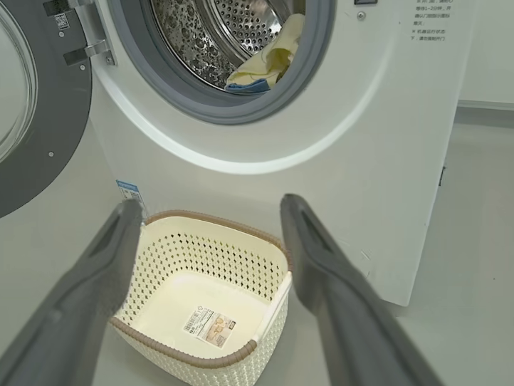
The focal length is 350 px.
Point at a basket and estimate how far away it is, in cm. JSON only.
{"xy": [198, 318], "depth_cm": 59.2}
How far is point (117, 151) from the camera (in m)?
0.694
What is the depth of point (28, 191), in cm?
55.9
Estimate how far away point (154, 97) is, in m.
0.580
